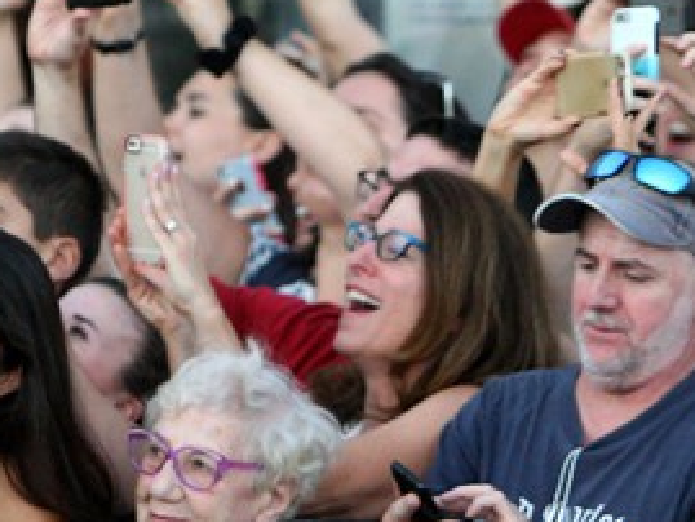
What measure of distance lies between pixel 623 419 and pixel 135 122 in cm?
389

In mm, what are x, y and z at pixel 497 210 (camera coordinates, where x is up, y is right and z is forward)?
(98, 291, 11570)

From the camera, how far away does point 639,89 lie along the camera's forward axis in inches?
471

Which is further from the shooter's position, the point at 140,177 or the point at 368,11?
the point at 368,11

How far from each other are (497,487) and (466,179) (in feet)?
4.31

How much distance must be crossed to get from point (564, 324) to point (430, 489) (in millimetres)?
2238

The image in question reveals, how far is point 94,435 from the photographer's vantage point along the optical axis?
1102 centimetres

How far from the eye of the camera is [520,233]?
11.6m

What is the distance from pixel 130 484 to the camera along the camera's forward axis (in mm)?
10956

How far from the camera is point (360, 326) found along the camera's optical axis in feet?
37.6

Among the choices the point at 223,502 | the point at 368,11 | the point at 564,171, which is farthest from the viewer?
the point at 368,11

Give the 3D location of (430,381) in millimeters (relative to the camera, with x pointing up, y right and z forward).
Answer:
(-228, 157, 11317)

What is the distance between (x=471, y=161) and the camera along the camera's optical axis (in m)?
13.5

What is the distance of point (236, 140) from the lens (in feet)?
52.7

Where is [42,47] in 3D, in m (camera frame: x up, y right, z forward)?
(0.49, -0.70, 13.63)

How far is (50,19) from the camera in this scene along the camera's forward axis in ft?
44.6

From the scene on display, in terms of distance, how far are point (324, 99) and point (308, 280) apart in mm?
1158

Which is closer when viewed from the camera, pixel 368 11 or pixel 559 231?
pixel 559 231

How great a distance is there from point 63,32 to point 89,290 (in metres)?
1.32

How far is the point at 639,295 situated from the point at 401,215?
1185 mm

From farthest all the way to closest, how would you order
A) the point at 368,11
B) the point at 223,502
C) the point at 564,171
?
the point at 368,11 → the point at 564,171 → the point at 223,502

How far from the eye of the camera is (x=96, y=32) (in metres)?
13.9
